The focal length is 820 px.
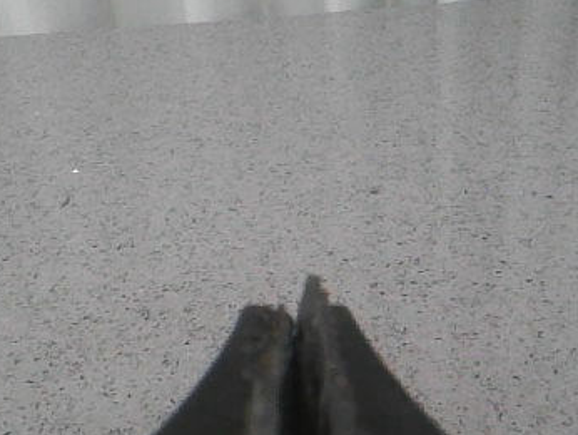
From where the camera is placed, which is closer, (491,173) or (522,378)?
(522,378)

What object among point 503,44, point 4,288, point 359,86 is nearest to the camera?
point 4,288

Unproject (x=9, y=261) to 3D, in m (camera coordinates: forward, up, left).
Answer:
(0.431, -0.023, 0.146)

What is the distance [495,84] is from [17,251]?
353mm

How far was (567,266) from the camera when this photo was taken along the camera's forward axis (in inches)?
15.79

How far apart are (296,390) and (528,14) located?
68.2 centimetres

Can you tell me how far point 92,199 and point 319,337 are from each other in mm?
392

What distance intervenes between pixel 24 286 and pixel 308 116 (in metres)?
0.236

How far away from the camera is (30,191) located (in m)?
0.494

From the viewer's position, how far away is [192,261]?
422mm

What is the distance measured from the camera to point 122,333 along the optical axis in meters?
0.377

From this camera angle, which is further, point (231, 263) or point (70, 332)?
point (231, 263)

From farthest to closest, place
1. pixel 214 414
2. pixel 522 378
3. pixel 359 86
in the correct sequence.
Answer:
pixel 359 86
pixel 522 378
pixel 214 414

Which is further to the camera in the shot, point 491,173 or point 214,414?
point 491,173

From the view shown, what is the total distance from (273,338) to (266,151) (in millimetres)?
419

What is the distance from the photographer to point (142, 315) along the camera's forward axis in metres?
0.388

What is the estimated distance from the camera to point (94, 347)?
1.214 ft

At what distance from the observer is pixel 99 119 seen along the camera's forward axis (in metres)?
0.578

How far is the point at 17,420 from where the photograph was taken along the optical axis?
33.5 centimetres

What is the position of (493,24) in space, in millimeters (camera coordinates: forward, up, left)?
(708, 169, -179)

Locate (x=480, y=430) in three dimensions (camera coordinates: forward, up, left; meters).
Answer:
(0.317, -0.081, -0.073)

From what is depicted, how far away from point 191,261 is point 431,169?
160 millimetres

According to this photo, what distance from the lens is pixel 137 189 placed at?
48.9cm
